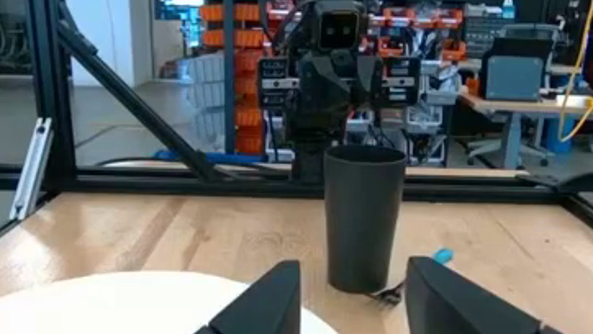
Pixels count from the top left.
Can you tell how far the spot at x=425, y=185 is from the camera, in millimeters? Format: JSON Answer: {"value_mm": 769}
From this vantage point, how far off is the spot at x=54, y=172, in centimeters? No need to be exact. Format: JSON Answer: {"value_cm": 74}
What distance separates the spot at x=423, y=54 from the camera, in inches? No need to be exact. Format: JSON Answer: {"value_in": 88}
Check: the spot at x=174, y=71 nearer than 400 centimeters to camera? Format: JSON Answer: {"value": false}
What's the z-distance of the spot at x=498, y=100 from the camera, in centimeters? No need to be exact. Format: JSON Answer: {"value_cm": 231}
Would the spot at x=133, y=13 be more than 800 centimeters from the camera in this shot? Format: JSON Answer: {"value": false}
